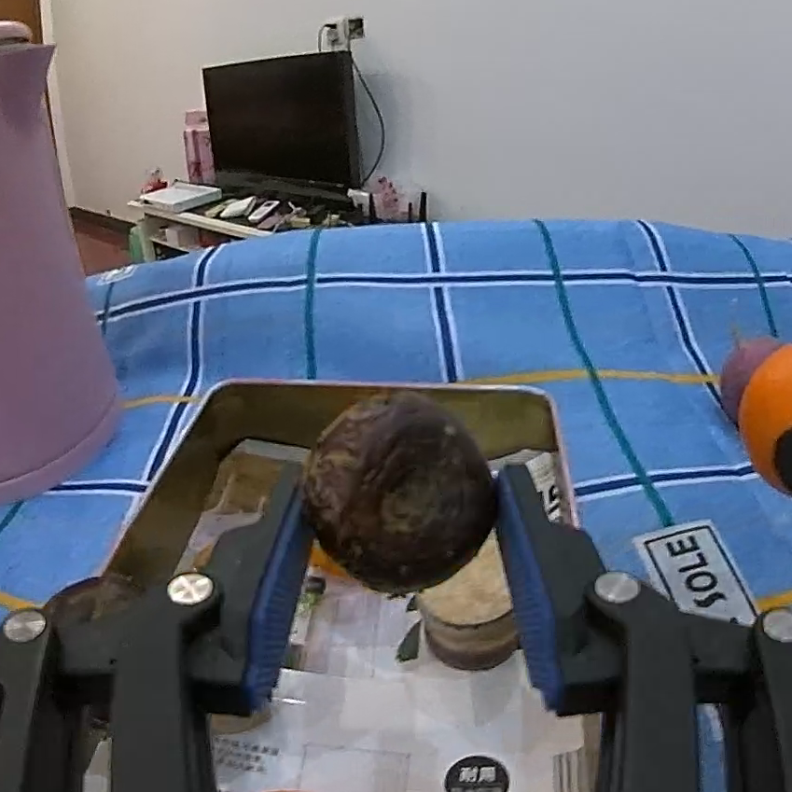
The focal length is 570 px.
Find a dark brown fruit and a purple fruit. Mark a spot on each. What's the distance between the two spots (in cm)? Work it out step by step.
Dark brown fruit: at (397, 483), depth ≈ 10.3 cm
Purple fruit: at (749, 353), depth ≈ 26.1 cm
Gap in the image plane ≈ 18.3 cm
Depth gap = 26.1 - 10.3 = 15.8 cm
Total distance = √(gap in the image plane² + depth gap²) = √(18.3² + 15.8²) = 24.2 cm
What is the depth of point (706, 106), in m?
1.125
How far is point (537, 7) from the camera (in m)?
1.274
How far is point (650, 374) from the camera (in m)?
0.308
